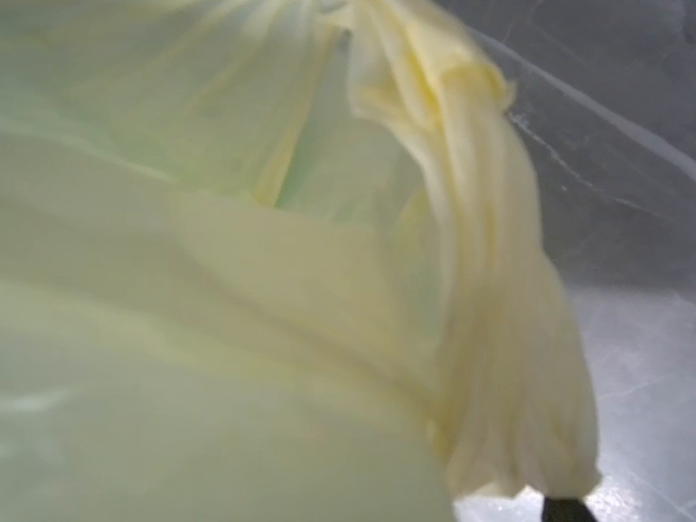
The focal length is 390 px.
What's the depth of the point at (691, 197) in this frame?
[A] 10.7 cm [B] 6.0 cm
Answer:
[A]
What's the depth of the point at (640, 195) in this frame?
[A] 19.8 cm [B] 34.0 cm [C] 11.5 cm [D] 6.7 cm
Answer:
[C]
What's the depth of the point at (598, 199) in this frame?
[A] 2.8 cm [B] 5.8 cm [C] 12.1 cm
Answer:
[C]
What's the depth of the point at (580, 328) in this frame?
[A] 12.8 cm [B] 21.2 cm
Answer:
[A]
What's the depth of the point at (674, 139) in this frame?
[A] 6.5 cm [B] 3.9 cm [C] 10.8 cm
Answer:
[C]
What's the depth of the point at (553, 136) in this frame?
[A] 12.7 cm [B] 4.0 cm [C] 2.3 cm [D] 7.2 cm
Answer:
[A]
